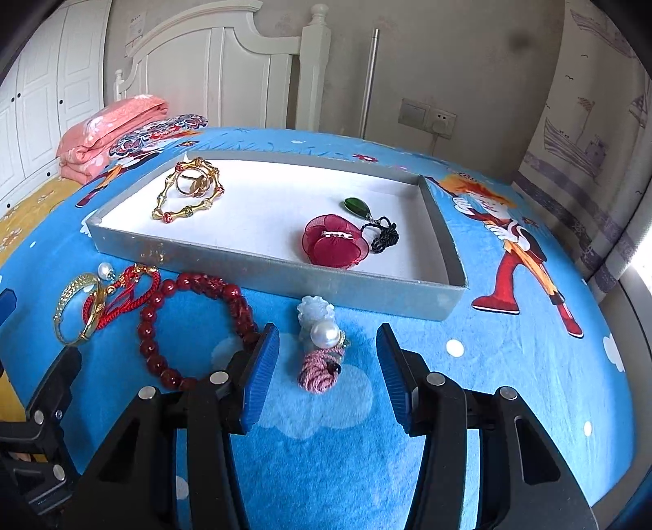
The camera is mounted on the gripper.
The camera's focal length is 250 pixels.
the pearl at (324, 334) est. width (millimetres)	14
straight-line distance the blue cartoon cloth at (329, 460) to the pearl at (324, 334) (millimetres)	60
